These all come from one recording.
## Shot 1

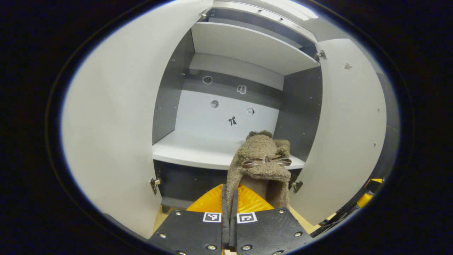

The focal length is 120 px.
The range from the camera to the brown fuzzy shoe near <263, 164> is 0.127 m.
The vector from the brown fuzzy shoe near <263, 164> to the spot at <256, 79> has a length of 0.504 m.
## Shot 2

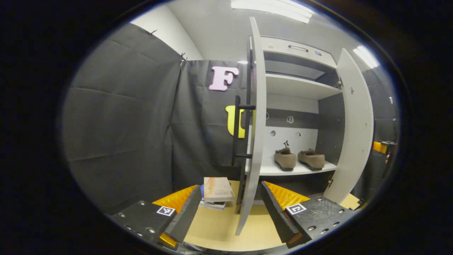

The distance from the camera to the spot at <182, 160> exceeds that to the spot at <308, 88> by 0.574 m.
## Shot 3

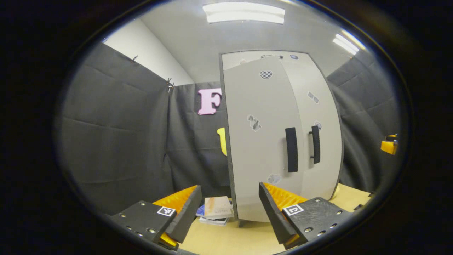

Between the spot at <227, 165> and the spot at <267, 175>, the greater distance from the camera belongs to the spot at <227, 165>.
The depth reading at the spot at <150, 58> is 1.119 m.
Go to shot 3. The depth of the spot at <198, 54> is 1.968 m.
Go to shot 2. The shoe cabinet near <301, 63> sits 0.438 m from the camera.
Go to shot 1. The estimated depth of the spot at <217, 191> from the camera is 0.116 m.
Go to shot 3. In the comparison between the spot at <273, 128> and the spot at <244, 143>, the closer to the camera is the spot at <273, 128>.
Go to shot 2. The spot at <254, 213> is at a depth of 0.450 m.
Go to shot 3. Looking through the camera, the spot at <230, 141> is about 0.452 m away.
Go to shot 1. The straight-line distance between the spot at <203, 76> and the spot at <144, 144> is 0.417 m.
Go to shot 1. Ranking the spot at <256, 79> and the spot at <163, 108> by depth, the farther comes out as the spot at <256, 79>.
